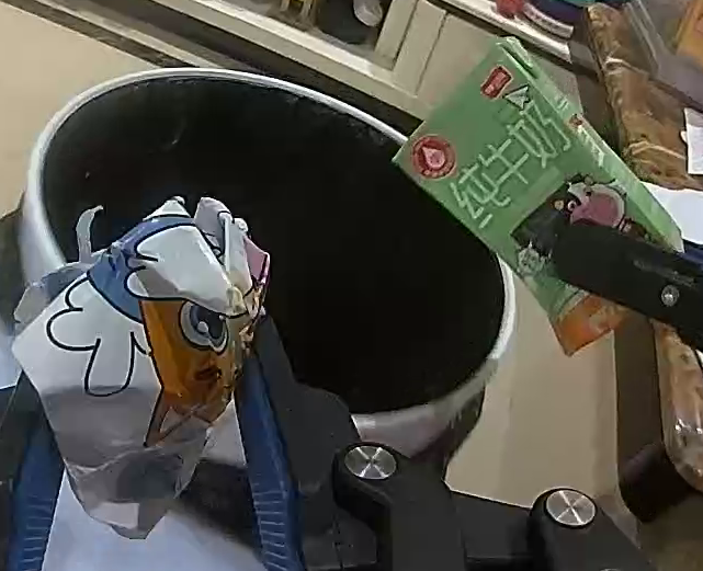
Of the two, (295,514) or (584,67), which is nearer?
(295,514)

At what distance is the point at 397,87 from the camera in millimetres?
1176

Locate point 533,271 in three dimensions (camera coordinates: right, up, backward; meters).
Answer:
(0.054, 0.003, -0.196)

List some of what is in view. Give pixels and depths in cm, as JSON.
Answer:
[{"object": "crumpled wrapper", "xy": [143, 356], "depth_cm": 9.3}, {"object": "bin", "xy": [445, 400], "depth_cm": 22.0}]

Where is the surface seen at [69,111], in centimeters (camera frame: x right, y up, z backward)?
(-11.1, 6.9, -24.4)

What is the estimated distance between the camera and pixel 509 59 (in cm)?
17.6

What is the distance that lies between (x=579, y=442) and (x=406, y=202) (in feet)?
1.285

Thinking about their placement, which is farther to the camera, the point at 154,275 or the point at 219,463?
the point at 219,463

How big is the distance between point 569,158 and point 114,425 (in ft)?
0.457

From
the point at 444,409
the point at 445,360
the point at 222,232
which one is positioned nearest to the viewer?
the point at 222,232

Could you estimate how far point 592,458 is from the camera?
57.6cm

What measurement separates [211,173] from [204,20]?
1000mm

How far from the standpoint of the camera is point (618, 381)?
45.2cm

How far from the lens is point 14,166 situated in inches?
35.90

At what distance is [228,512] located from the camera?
0.685 feet

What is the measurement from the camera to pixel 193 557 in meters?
0.193

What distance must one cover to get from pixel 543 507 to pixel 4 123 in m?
1.084

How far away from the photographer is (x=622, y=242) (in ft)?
0.575
